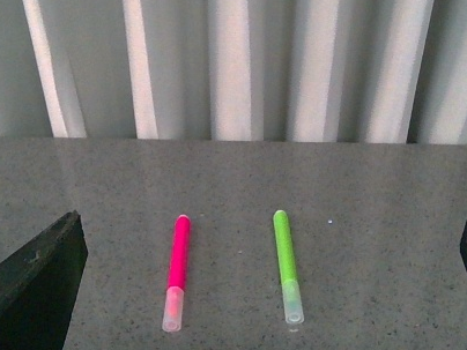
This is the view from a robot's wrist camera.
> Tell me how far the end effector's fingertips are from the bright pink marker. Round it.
37 centimetres
